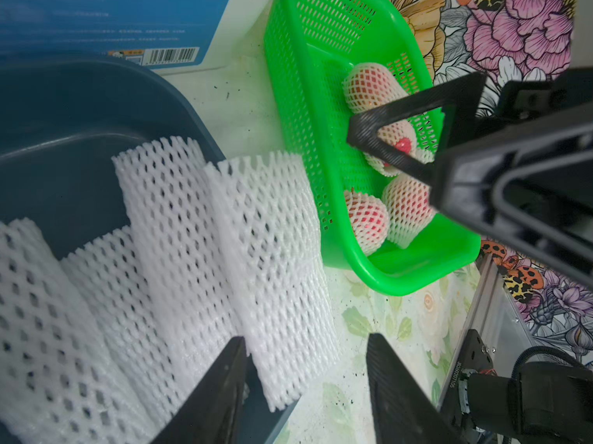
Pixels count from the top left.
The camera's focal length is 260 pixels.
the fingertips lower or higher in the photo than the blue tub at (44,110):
lower
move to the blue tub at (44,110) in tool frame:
left 16.7 cm, up 6.2 cm and forward 11.0 cm
